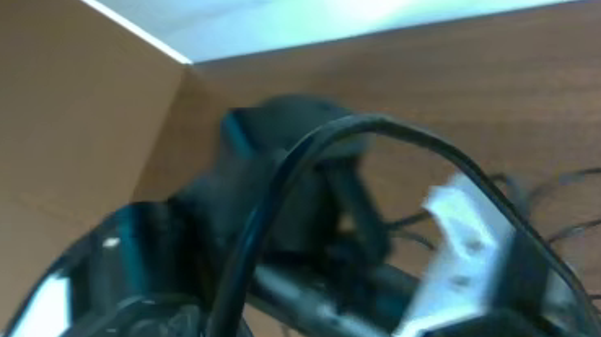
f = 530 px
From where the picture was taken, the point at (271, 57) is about 98.4 cm away.
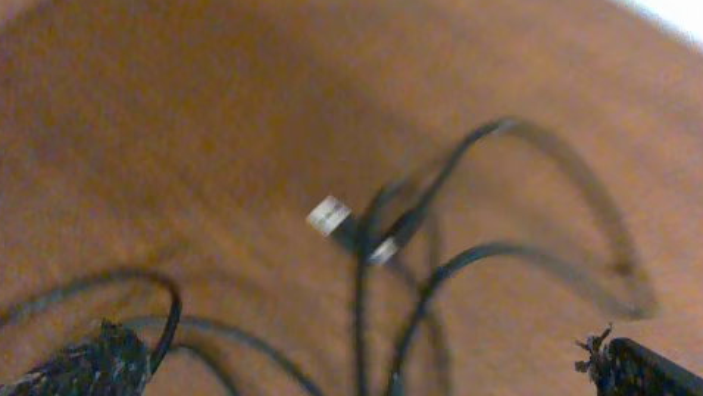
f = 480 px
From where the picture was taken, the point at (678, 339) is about 19.4 cm away.
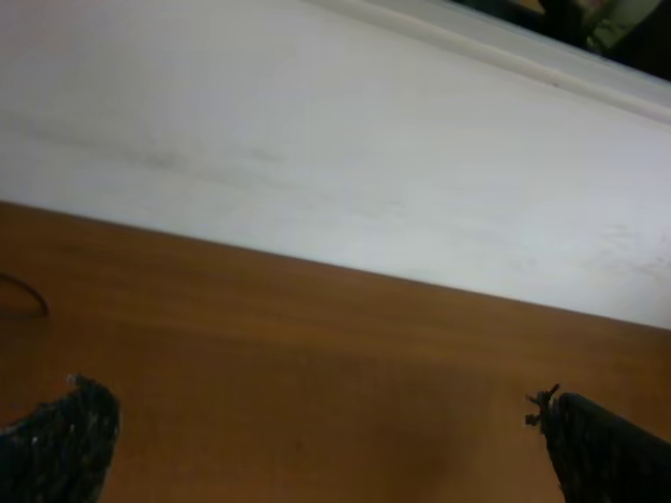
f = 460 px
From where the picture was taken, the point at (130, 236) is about 63.8 cm away.
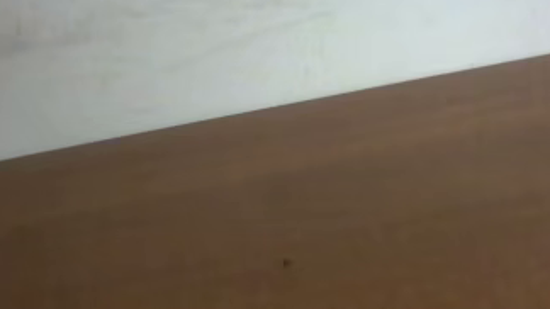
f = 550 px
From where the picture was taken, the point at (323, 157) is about 52.6 cm away.
